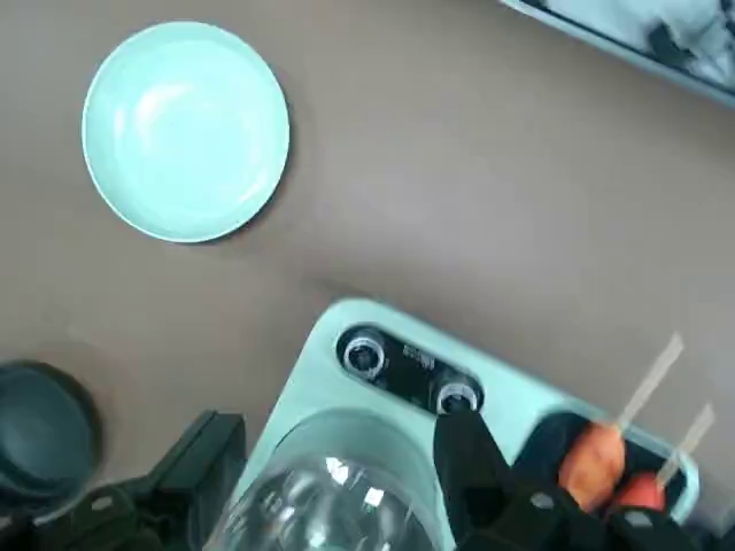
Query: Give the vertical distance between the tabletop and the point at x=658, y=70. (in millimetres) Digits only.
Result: 0
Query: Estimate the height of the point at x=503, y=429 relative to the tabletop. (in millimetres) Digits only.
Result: 54
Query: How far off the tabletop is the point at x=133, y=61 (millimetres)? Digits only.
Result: 15
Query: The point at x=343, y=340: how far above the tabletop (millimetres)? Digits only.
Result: 55
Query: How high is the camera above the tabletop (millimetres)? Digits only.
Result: 424
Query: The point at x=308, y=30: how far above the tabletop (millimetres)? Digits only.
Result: 0
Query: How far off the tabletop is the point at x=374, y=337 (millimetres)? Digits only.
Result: 54
